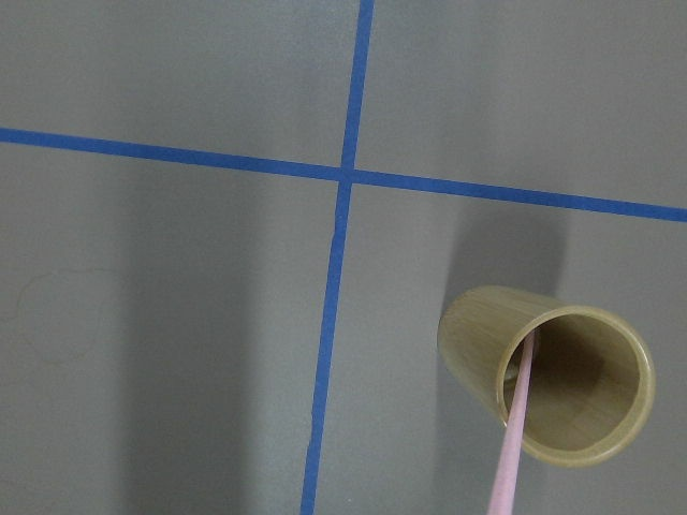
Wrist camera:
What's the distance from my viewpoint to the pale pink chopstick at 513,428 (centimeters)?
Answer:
23.5 centimeters, roughly.
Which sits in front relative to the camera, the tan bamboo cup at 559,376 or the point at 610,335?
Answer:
The point at 610,335 sits closer.
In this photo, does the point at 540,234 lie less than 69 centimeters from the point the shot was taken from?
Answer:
yep
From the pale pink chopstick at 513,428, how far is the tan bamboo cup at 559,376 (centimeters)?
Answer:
I get 10.9 centimeters.
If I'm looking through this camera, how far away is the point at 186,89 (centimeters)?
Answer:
Its depth is about 35.8 centimeters.
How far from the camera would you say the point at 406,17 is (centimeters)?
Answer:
About 36.1 centimeters.
